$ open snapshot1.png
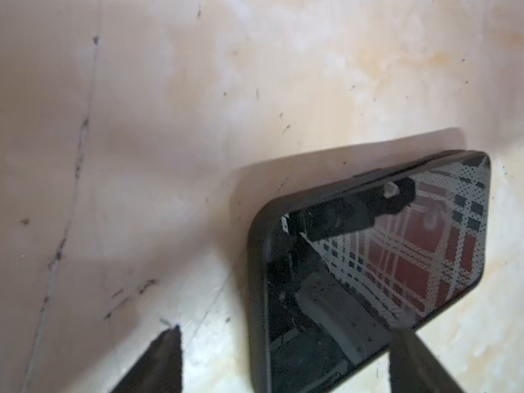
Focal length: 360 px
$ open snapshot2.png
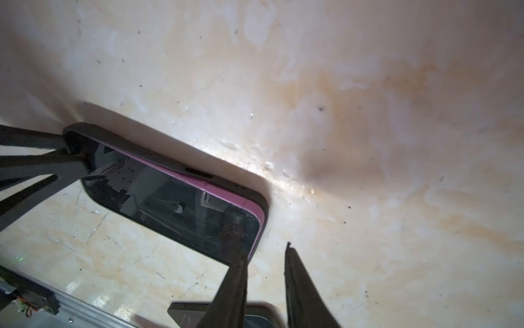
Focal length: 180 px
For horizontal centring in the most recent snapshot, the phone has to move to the right.
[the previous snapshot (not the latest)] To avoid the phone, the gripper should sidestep left.
